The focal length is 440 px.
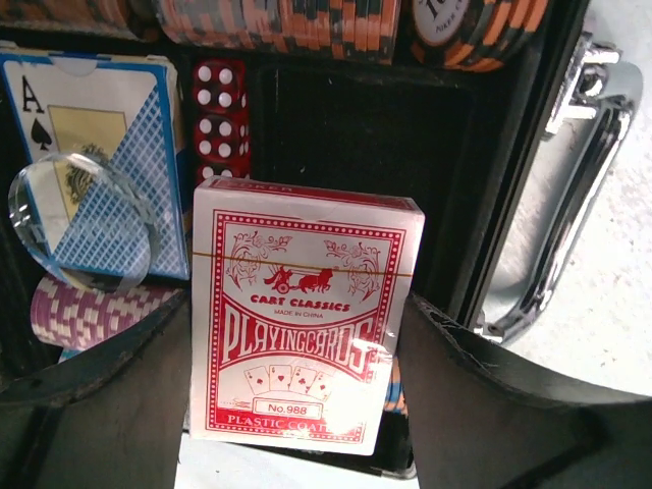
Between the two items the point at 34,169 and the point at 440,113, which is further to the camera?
the point at 34,169

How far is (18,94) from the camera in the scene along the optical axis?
15.5 cm

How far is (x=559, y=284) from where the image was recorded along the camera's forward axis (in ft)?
0.64

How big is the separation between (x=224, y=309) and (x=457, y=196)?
86 millimetres

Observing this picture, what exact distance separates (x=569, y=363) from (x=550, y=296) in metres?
0.05

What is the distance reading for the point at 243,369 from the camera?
139 mm

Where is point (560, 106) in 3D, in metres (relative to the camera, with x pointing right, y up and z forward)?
(0.065, 0.039, 0.125)

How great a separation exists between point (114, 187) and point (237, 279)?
7.4 cm

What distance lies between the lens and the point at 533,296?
19.1cm

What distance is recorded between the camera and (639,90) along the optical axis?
14.3 centimetres

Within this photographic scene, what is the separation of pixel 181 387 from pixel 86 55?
0.12 m

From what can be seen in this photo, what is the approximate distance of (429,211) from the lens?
0.531 feet

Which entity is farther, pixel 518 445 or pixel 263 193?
pixel 263 193

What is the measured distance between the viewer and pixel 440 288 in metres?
0.17

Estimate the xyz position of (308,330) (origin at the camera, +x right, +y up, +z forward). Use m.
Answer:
(-0.006, -0.027, 0.135)

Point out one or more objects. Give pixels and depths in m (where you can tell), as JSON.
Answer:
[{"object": "clear round disc", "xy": [82, 219]}, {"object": "blue card deck", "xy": [97, 122], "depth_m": 0.156}, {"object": "red card deck", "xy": [306, 245], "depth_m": 0.126}]

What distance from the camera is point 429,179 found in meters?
0.16

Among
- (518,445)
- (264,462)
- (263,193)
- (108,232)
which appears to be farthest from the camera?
(264,462)
